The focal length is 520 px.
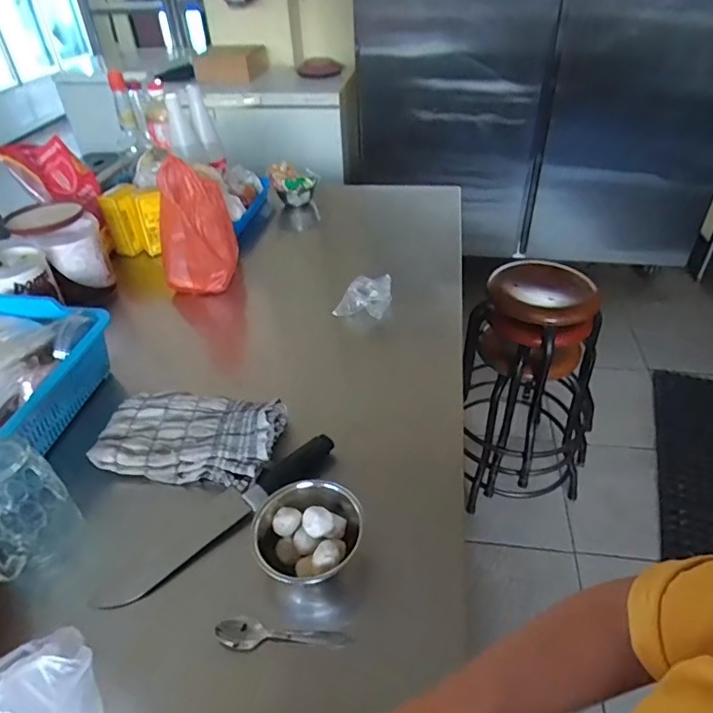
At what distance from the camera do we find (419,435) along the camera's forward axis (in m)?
1.776

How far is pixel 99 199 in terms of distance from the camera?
104.3cm

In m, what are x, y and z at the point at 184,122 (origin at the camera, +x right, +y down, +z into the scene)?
(-0.370, -0.504, 1.131)

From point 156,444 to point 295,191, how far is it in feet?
2.474

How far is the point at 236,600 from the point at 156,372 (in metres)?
0.772

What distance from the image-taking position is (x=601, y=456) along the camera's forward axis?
1.608 m

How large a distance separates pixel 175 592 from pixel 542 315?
0.928 m

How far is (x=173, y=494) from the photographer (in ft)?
2.035

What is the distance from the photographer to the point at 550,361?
4.070 ft

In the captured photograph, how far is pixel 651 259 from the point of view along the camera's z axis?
7.113 feet

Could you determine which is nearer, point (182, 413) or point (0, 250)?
point (182, 413)

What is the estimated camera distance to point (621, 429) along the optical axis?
1.682 m

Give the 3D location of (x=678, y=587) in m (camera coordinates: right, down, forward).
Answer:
(0.185, 0.132, 0.299)

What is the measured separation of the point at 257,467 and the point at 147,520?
13.6cm

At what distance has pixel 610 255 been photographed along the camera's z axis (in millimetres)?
2203

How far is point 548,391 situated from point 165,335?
109.6cm

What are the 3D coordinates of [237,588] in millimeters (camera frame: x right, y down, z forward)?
(-123, 239, 543)

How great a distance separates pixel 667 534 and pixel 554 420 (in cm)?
42.0

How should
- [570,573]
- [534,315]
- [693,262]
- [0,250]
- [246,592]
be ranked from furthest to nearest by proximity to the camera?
1. [693,262]
2. [570,573]
3. [534,315]
4. [0,250]
5. [246,592]

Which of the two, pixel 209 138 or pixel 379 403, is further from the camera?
pixel 379 403

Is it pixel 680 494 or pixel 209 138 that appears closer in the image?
pixel 209 138

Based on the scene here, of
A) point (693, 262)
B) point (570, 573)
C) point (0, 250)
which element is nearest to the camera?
point (0, 250)

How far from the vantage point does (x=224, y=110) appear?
236.2 cm
